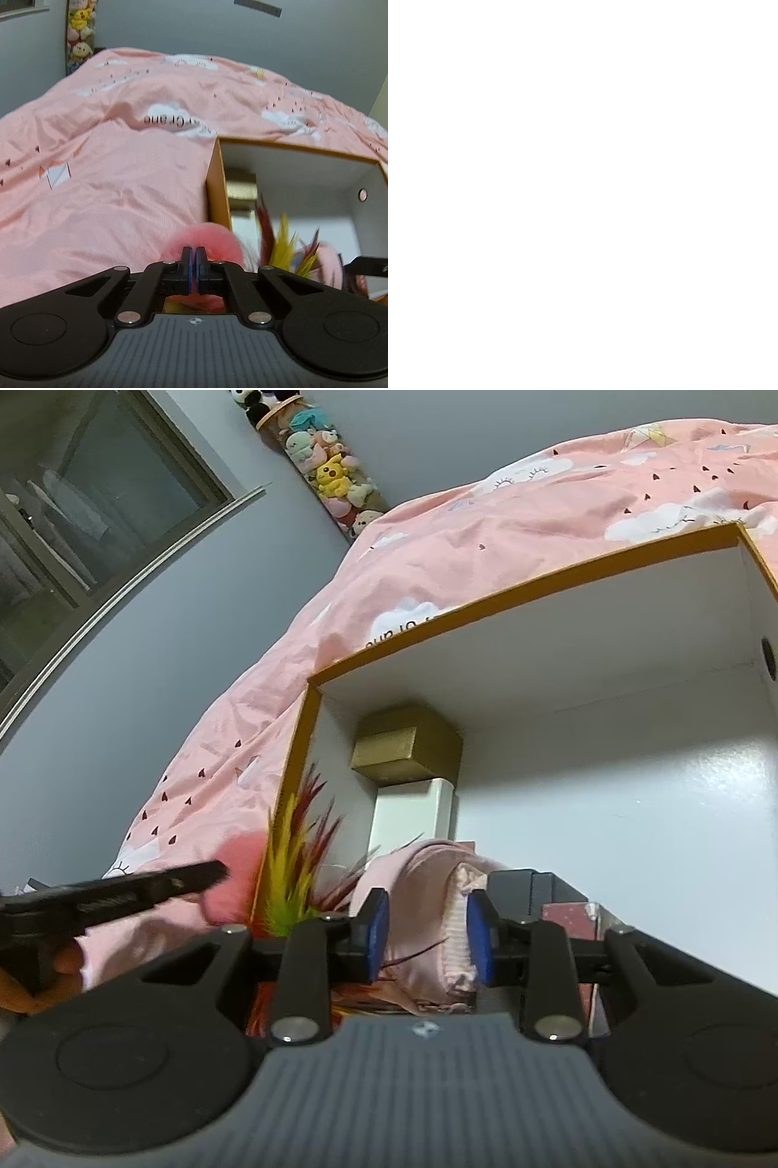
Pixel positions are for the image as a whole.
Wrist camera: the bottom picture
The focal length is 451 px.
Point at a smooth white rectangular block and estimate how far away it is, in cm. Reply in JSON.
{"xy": [415, 819], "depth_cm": 31.5}
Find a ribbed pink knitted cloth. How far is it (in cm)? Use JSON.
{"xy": [430, 923], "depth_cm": 20.0}
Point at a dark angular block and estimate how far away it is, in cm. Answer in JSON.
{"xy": [532, 887], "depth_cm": 19.6}
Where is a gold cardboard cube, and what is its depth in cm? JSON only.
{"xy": [407, 744], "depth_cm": 30.9}
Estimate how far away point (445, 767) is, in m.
0.33
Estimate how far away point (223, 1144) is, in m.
0.03
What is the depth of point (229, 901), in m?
0.26
